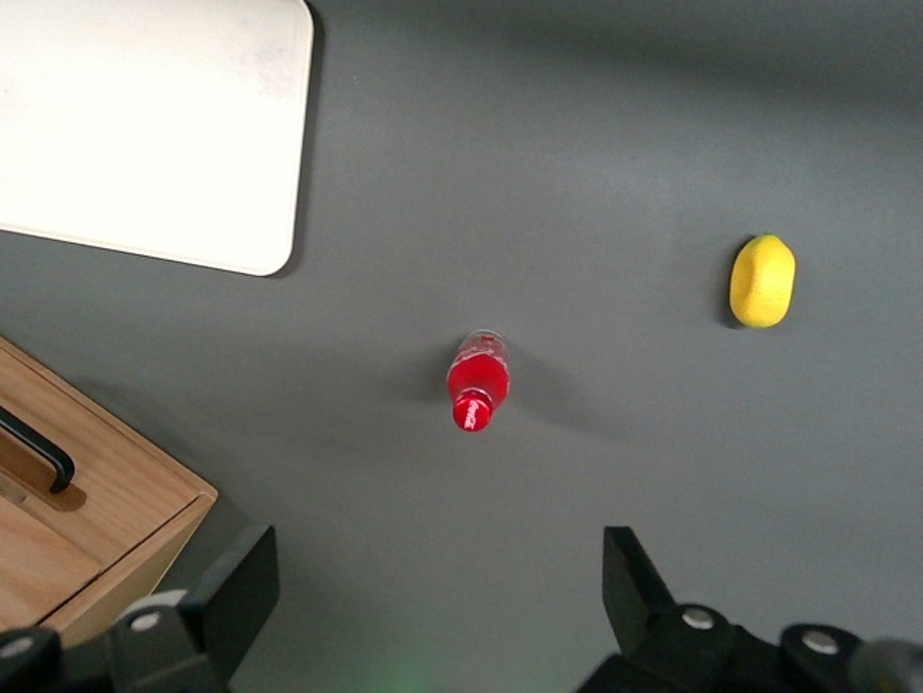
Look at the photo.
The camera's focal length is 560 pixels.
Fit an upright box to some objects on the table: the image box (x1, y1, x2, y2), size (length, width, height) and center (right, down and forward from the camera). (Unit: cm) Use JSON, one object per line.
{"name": "red soda bottle", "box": [447, 331, 511, 432], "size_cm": [4.8, 4.3, 19.1], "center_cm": [1.8, 1.9, 48.2]}
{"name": "yellow lemon", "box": [730, 234, 796, 328], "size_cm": [8.2, 4.3, 5.3], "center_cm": [27.5, -6.2, 51.3]}

